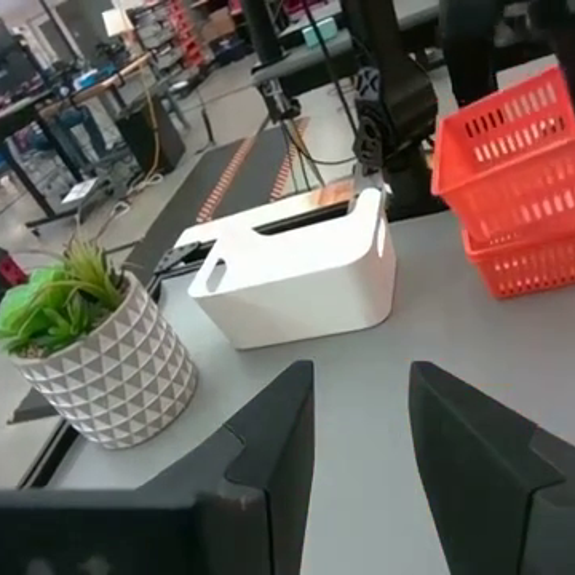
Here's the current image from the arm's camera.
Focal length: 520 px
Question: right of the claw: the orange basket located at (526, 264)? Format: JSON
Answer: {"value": true}

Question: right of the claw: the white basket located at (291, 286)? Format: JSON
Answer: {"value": false}

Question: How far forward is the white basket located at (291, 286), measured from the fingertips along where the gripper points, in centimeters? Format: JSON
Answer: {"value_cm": 38.3}

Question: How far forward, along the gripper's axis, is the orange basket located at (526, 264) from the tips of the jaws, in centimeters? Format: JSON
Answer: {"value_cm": 34.6}

